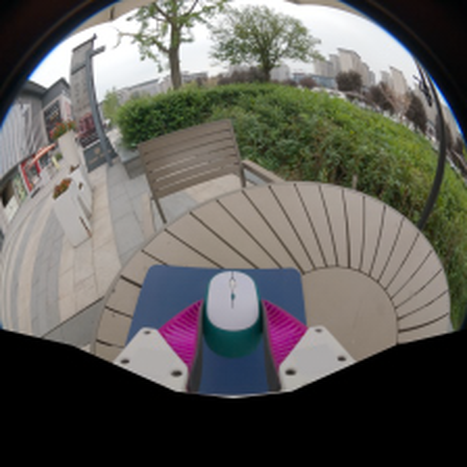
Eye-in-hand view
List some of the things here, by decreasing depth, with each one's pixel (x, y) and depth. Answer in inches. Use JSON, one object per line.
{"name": "gray sign post", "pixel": [107, 149], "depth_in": 123.0}
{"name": "brown slatted chair", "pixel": [174, 161], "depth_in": 30.0}
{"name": "blue mouse pad", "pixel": [165, 292], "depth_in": 10.5}

